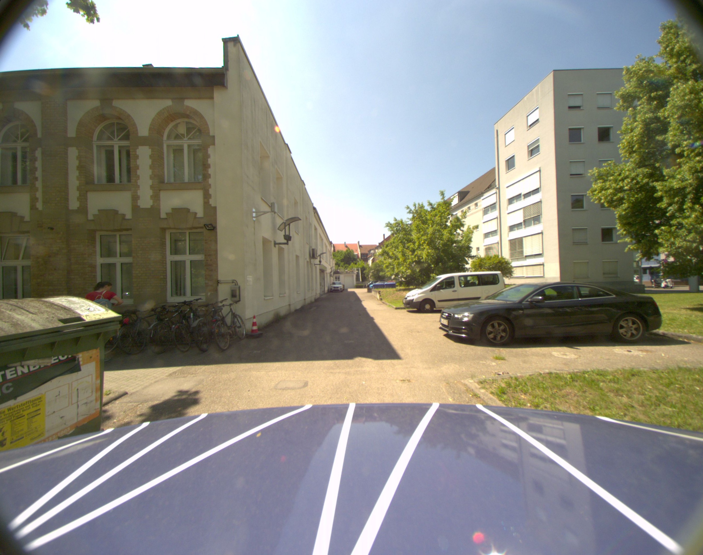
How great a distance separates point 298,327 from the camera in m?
9.28

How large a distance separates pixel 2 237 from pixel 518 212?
114ft

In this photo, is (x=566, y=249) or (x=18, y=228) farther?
(x=566, y=249)

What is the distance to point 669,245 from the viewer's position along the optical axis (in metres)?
9.03

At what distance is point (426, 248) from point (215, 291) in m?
15.1

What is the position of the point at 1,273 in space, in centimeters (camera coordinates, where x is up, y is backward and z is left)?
(21, -752, 1070)

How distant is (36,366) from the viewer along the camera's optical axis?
1664 millimetres

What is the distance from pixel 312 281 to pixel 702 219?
20.3m

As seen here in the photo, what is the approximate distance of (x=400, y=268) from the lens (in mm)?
22637

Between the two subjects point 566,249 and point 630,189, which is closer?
point 630,189

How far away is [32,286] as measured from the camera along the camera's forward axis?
7174mm

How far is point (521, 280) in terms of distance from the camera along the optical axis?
2672cm

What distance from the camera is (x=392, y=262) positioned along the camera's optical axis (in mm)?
23007

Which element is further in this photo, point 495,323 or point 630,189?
point 630,189

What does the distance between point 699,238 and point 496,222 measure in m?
24.0

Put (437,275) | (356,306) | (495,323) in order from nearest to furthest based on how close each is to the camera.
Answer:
(495,323) < (356,306) < (437,275)

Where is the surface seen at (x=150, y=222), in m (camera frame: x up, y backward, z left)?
(1.68, -7.27, 5.95)

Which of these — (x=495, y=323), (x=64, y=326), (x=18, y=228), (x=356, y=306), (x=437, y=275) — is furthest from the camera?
(x=437, y=275)

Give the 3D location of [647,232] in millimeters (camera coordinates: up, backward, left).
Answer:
(1986, -10292, -12275)

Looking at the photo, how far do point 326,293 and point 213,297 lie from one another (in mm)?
27333

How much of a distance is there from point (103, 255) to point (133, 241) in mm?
1654

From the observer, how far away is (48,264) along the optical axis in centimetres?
713

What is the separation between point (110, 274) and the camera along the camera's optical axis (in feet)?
26.2
